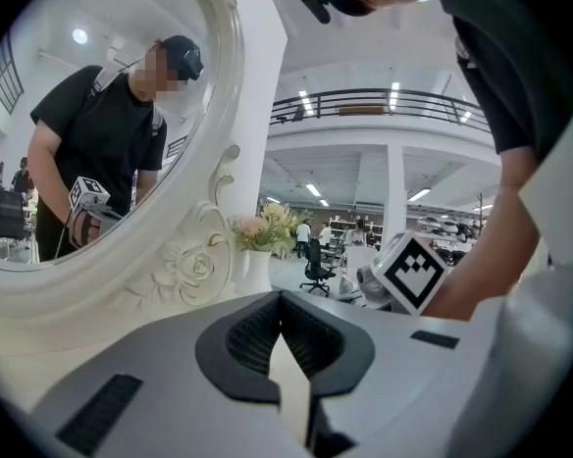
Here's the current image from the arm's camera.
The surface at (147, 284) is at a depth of 0.15 m.
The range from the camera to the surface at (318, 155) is 2.73 m.
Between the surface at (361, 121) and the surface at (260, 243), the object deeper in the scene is the surface at (361, 121).
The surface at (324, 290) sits 3.02 m from the camera.
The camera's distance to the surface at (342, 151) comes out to 2.20 m.
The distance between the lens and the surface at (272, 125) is 2.66 m.
